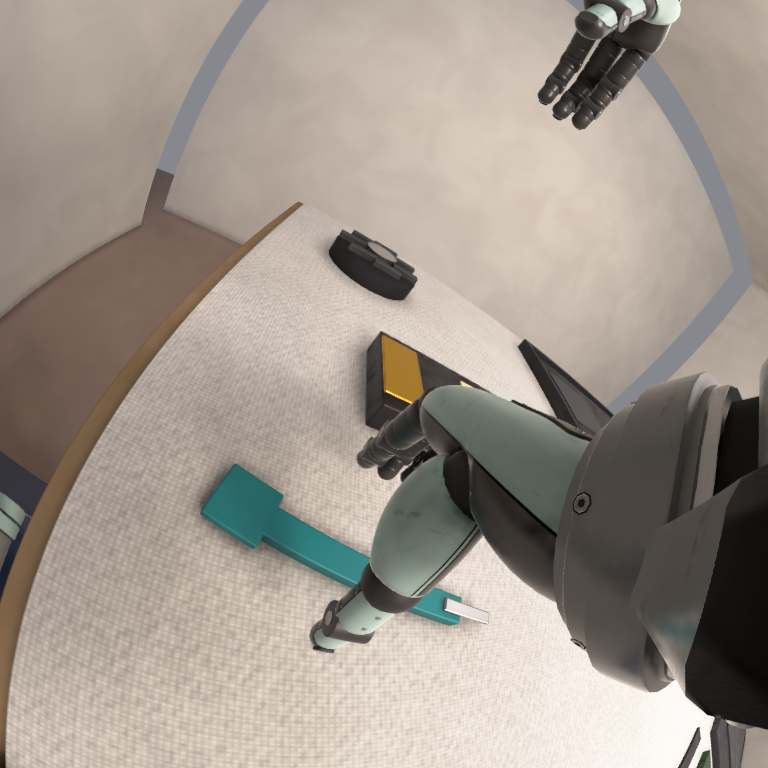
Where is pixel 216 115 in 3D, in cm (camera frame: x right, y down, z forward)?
(-100.9, -161.8, 133.2)

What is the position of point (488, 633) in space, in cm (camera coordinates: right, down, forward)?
(8.9, 21.3, 21.4)

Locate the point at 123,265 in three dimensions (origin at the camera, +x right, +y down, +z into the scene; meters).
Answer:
(-1.258, -0.572, 1.167)

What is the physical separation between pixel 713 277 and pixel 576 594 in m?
3.926

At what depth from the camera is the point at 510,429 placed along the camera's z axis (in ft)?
0.259

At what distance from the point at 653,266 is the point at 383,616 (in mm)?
3138

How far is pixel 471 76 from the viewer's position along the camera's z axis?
125.9cm

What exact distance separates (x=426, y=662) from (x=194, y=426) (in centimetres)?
23.7

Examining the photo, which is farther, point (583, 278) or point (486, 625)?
point (583, 278)

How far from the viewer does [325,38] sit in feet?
3.571

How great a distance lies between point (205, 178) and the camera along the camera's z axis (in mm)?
1591

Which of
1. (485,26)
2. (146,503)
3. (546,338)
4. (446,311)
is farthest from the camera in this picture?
(546,338)

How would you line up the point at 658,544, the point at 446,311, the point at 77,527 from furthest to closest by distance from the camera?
1. the point at 446,311
2. the point at 77,527
3. the point at 658,544

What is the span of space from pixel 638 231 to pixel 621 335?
98.9 cm

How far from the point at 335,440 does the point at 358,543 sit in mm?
93

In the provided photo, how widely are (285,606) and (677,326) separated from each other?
380.8 cm

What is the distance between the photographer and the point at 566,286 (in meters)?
2.163

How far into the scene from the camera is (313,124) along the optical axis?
145.7cm

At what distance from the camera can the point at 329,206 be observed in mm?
1803

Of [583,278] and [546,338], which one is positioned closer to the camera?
[583,278]

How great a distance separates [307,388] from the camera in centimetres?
30.4

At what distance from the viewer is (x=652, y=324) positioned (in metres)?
2.357

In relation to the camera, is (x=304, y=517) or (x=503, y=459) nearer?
(x=503, y=459)
